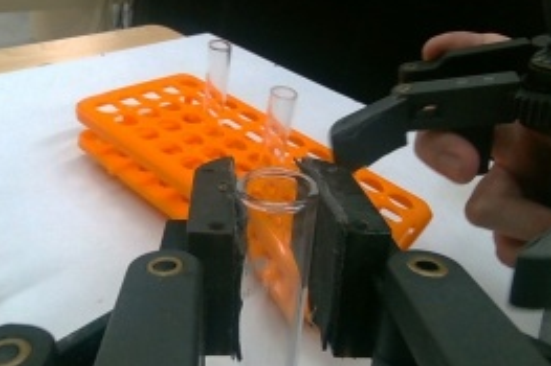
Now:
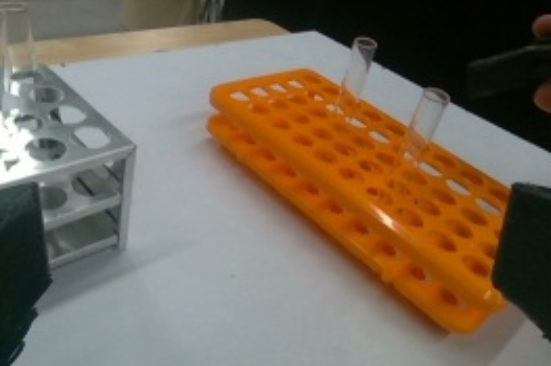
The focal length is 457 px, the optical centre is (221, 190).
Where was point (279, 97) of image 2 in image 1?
[152, 105]
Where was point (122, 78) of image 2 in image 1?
out of view
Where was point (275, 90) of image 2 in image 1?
[148, 99]
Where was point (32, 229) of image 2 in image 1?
on the gripper
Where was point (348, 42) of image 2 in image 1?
[258, 41]
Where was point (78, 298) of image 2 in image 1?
out of view
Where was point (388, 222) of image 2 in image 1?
hidden
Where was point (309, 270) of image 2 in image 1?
hidden
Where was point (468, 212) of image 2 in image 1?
hidden
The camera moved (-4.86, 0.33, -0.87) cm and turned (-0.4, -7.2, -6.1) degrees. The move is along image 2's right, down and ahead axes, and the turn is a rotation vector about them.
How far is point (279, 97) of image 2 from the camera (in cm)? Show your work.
Match in image 1: (152, 105)
Lens distortion: small
Corrected for the turn = (152, 105) rotated by (0.4, 7.2, 6.1) degrees = (219, 99)
Disparity in x = 219 - 279 = -60 px
Pixels from centre = 219 - 221 = -2 px
Depth = (focal length * move right - pixels from centre * move ahead) / disparity = (457 * (-4.86) - (-2) * (-0.87)) / (-60) = (-2221.02 - 1.74) / (-60) = -2222.76 / (-60) = 37.0 cm
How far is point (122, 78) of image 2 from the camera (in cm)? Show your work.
Match in image 1: out of view, so can't triangulate
Depth: about 44.0 cm
